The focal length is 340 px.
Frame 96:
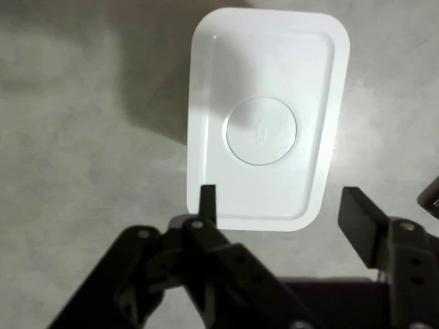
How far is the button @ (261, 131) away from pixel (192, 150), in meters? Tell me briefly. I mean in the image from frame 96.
Straight-line distance, the button @ (261, 131) to pixel (192, 150): 0.051 m.
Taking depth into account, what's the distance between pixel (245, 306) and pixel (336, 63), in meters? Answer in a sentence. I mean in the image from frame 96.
The segment joining pixel (245, 306) and pixel (336, 63) has a length of 0.189 m.
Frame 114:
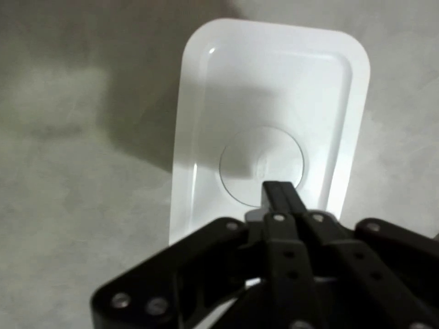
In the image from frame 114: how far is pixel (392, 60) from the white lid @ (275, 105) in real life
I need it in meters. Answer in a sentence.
distance from the white lid @ (275, 105) to pixel (392, 60) is roughly 0.223 m
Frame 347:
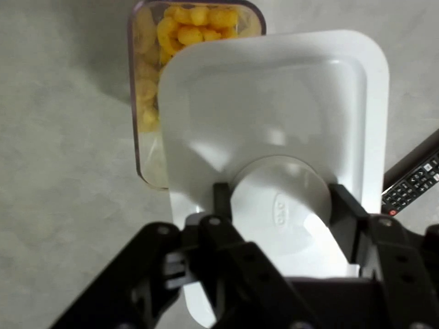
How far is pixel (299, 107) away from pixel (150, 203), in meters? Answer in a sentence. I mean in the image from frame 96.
The 3D distance between pixel (299, 107) and pixel (150, 203) comes to 0.268 m.
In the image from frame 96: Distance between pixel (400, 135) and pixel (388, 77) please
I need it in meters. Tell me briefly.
Straight-line distance, pixel (400, 135) to pixel (388, 77): 0.076 m.
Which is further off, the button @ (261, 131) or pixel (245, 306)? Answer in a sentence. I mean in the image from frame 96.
When the button @ (261, 131) and pixel (245, 306) are compared by camera distance, the farther is the button @ (261, 131).
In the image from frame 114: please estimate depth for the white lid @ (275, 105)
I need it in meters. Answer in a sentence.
The camera sees the white lid @ (275, 105) at a depth of 0.186 m.
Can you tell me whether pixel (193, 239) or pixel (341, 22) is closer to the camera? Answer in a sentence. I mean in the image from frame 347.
Out of pixel (193, 239) and pixel (341, 22), closest to the camera is pixel (193, 239).
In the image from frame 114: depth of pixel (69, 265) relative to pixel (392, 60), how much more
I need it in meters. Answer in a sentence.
Relative to the camera, pixel (69, 265) is deeper than pixel (392, 60) by 0.058 m.
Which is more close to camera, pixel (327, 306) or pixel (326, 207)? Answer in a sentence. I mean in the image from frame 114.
When pixel (327, 306) and pixel (326, 207) are compared by distance to the camera, the closer is pixel (327, 306).
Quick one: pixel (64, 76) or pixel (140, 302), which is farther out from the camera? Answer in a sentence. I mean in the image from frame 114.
For pixel (140, 302) versus pixel (64, 76), the deeper object is pixel (64, 76).
